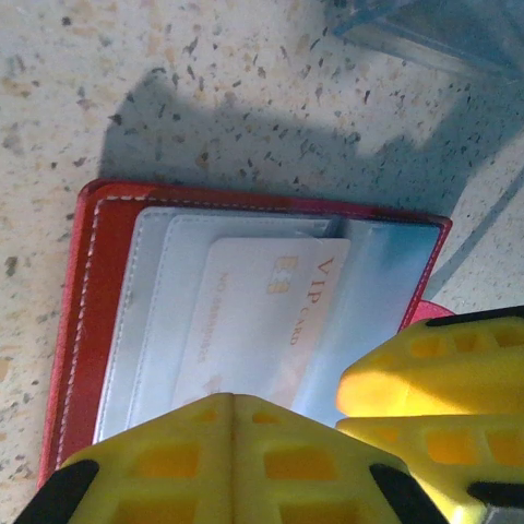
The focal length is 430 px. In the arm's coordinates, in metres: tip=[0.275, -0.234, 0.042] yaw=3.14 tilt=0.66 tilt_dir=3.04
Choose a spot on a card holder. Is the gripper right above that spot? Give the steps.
Card holder: at (85, 306)
Spot straight below the gripper: (175, 356)
Gap right in the image ≈ -0.019 m
Gap up in the image ≈ 0.023 m
Image right, in the arm's axes = (cos(yaw), sin(yaw)) = (cos(3.14), sin(3.14)) = (-1.000, 0.002)
Image up, in the arm's axes = (-sin(yaw), cos(yaw)) = (-0.002, -1.000)
Move = gap right × image right + gap up × image up = -0.019 × (-1.000, 0.002) + 0.023 × (-0.002, -1.000) = (0.019, -0.023) m
Target = tip + move = (0.275, -0.234) + (0.019, -0.023) = (0.294, -0.257) m
Length of the move = √(0.019² + (-0.023)²) = 0.030 m
Lined up (within 0.02 m)? 0.030 ≥ 0.02, so no
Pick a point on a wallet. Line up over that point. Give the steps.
Wallet: at (79, 328)
Spot straight below the gripper: (175, 356)
Gap right in the image ≈ -0.021 m
Gap up in the image ≈ 0.018 m
Image right, in the arm's axes = (cos(yaw), sin(yaw)) = (cos(3.14), sin(3.14)) = (-1.000, 0.002)
Image up, in the arm's axes = (-sin(yaw), cos(yaw)) = (-0.002, -1.000)
Move = gap right × image right + gap up × image up = -0.021 × (-1.000, 0.002) + 0.018 × (-0.002, -1.000) = (0.021, -0.018) m
Target = tip + move = (0.275, -0.234) + (0.021, -0.018) = (0.296, -0.252) m
Length of the move = √(0.021² + (-0.018)²) = 0.028 m
Already lined up (within 0.02 m)? 0.028 ≥ 0.02, so no
